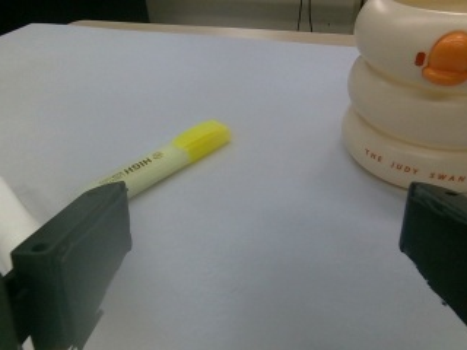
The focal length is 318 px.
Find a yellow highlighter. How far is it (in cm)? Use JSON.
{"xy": [167, 156], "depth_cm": 22.0}
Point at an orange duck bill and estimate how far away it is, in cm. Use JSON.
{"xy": [453, 58], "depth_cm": 13.3}
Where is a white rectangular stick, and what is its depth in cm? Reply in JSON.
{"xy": [3, 214], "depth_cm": 18.0}
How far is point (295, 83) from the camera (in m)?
0.311
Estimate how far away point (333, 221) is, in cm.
18.2
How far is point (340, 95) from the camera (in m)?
0.287
